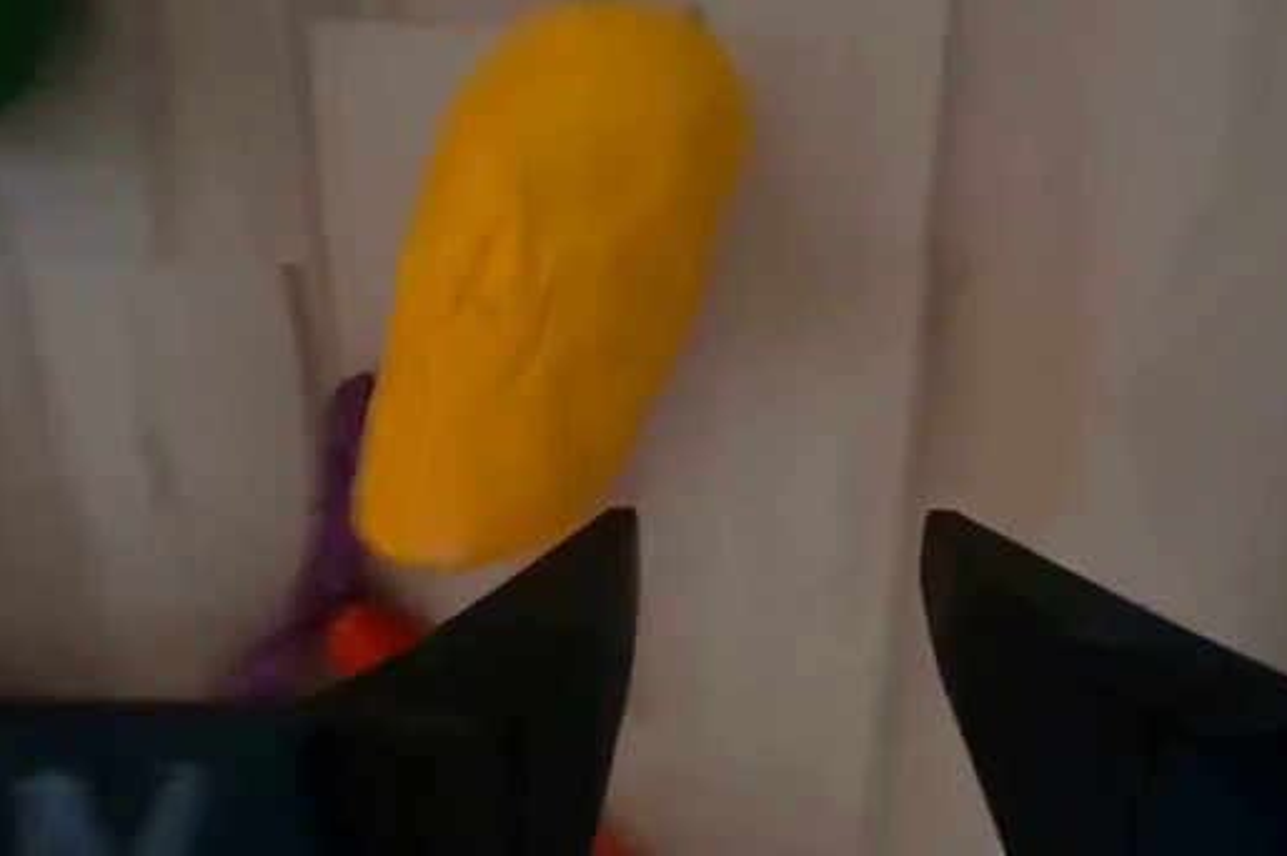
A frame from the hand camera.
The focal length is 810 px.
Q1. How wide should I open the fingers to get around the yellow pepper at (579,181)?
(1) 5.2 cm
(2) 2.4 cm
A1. 1

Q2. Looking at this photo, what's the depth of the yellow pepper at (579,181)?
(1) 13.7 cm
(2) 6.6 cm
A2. 1

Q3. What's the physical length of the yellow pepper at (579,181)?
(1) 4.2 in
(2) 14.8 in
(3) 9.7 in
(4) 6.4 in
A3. 1

